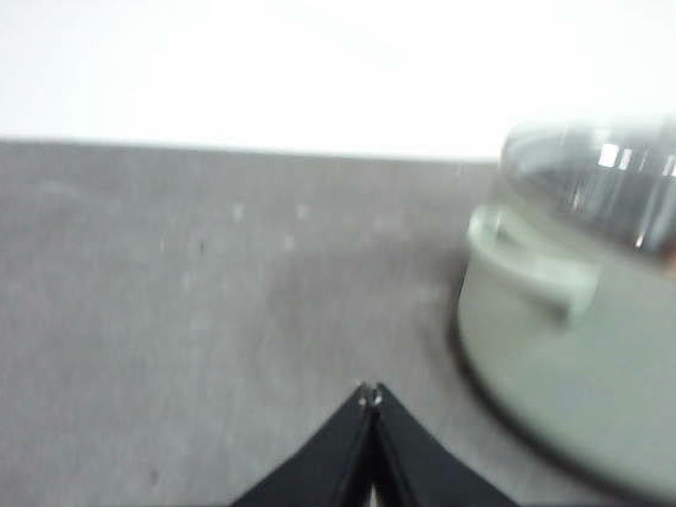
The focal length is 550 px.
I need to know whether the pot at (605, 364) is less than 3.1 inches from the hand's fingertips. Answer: no
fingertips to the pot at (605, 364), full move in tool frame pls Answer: right by 4.3 inches, down by 2.0 inches and forward by 4.6 inches
